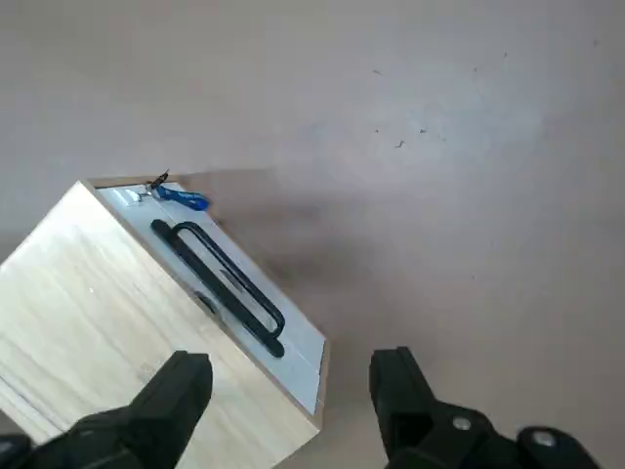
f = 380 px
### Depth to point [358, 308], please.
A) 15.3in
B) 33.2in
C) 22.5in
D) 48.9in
C) 22.5in

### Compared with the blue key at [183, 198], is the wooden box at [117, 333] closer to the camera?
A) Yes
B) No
A) Yes

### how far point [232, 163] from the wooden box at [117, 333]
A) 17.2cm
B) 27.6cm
B) 27.6cm

